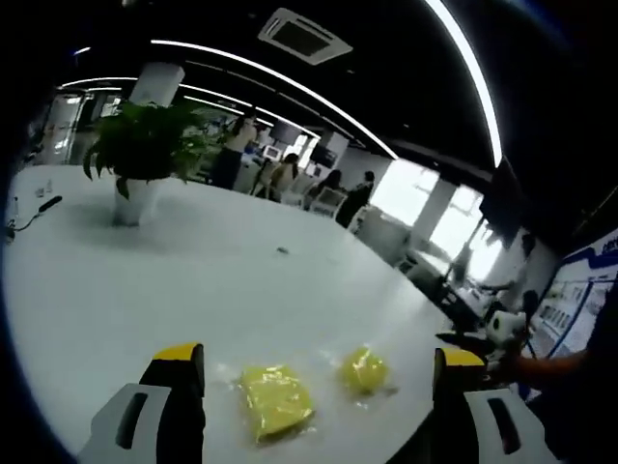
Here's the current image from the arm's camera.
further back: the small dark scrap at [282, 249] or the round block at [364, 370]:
the small dark scrap
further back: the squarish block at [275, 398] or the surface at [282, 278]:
the surface at [282, 278]
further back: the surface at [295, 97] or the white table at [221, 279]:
the surface at [295, 97]
